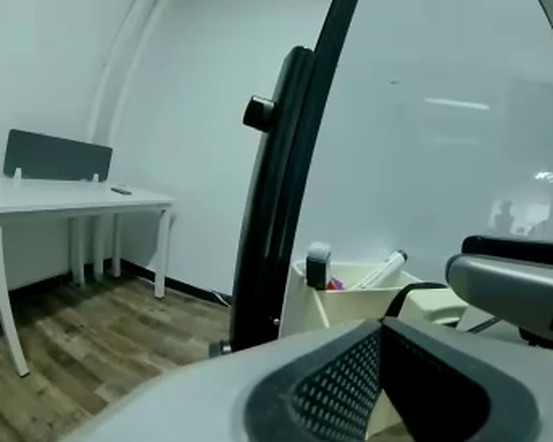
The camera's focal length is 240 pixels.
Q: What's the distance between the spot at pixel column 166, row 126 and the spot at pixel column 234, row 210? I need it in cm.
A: 80.5 cm
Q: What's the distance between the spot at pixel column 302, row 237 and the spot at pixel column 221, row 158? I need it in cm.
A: 165.7 cm
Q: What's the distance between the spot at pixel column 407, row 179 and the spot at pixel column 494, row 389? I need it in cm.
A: 22.1 cm
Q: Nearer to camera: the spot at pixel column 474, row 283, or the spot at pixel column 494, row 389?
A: the spot at pixel column 494, row 389
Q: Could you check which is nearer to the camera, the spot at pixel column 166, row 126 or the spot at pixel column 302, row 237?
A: the spot at pixel column 302, row 237
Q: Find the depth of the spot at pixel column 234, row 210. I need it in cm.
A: 179.5 cm
